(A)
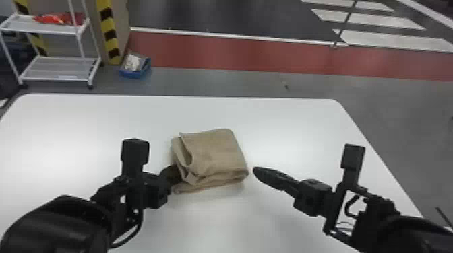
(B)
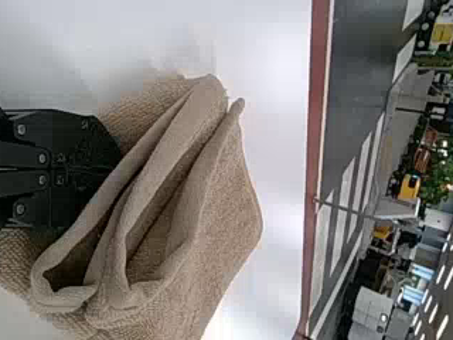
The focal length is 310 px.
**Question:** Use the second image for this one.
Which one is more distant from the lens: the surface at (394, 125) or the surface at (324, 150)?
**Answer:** the surface at (394, 125)

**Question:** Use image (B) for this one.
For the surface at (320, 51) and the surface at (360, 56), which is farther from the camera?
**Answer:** the surface at (360, 56)

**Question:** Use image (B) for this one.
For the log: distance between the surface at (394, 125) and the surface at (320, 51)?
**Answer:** about 13.6ft

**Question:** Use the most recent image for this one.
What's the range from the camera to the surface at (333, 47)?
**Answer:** about 8.4ft

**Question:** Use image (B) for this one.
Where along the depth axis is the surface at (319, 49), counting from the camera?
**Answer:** about 7.7ft

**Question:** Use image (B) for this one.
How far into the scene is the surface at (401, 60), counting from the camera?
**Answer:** about 16.2ft

